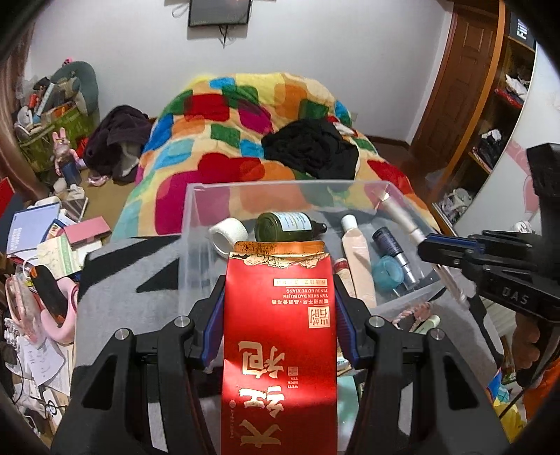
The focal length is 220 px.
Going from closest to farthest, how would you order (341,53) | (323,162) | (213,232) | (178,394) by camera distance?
(178,394) < (213,232) < (323,162) < (341,53)

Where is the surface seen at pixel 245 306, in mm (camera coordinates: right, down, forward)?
(-16, 37, 93)

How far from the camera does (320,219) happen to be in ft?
0.909

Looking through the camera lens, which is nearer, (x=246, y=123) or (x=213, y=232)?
(x=213, y=232)

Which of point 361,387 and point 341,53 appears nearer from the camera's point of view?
point 361,387

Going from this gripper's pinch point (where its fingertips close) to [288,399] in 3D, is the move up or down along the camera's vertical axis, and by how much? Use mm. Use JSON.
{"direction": "down", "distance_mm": 40}

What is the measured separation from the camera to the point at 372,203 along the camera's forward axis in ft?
0.944

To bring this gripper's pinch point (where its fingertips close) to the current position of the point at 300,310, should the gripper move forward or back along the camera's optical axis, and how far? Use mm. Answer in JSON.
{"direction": "back", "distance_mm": 37}

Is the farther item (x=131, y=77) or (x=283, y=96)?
(x=131, y=77)

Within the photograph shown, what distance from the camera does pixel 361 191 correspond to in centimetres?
26.5

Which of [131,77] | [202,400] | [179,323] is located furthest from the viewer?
[131,77]

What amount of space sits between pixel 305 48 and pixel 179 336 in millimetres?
1804

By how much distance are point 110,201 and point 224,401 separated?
806mm

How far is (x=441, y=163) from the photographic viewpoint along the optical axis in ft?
5.382

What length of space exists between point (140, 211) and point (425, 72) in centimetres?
256.7

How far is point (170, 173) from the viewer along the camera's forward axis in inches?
16.86

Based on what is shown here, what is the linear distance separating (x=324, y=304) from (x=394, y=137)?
2599 millimetres

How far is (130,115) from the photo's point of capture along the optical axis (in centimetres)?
64.5

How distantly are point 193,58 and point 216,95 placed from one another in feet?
3.046

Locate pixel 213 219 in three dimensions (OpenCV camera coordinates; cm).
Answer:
(-7.5, -0.7, 23.4)

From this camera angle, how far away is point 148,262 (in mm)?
209

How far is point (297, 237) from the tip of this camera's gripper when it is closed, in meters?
0.097

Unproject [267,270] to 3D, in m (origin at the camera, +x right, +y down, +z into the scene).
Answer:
(-0.006, 0.022, 0.103)

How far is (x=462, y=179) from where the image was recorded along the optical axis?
1.143 metres

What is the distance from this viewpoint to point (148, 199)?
0.376m

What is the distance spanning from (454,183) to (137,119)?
1.942 m

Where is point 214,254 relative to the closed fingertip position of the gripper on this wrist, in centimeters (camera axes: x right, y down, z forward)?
(-7.5, -0.2, 10.5)
